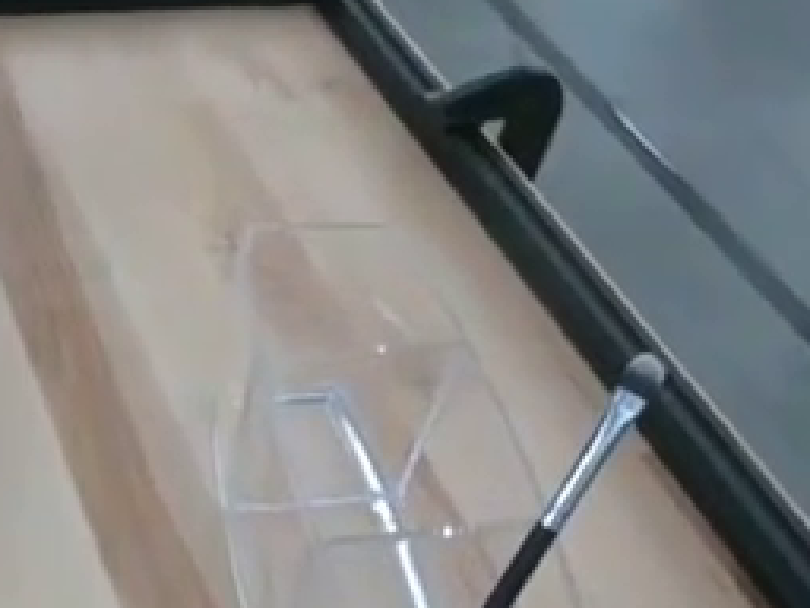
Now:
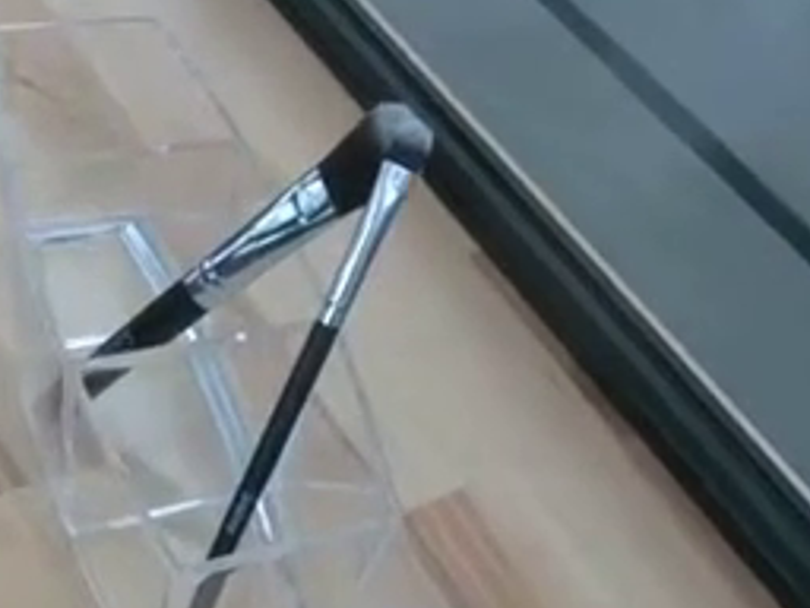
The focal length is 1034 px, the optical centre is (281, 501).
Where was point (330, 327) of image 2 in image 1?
[550, 530]
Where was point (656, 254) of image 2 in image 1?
[767, 442]
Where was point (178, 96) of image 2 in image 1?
[378, 282]
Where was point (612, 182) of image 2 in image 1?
[726, 367]
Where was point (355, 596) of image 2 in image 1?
out of view
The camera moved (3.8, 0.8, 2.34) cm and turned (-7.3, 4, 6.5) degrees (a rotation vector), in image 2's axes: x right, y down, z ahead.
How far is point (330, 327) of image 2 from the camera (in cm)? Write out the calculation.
Match in image 1: (550, 530)
Lens distortion: small
Corrected for the turn = (550, 530) rotated by (7.3, -4, -6.5) degrees = (470, 372)
Disparity in x = 470 - 330 = 140 px
Pixels from centre = 470 - 281 = 189 px
Depth = (focal length * move right - pixels from centre * move ahead) / disparity = (1034 * 3.8 - 189 * 2.34) / 140 = (3929.2 - 442.26) / 140 = 3486.94 / 140 = 24.9 cm
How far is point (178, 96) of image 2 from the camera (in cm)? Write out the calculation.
Match in image 1: (378, 282)
Lens distortion: small
Corrected for the turn = (378, 282) rotated by (7.3, -4, -6.5) degrees = (274, 135)
Disparity in x = 274 - 178 = 96 px
Pixels from centre = 274 - 281 = -7 px
Depth = (focal length * move right - pixels from centre * move ahead) / disparity = (1034 * 3.8 - (-7) * 2.34) / 96 = (3929.2 - (-16.38)) / 96 = 3945.58 / 96 = 41.1 cm
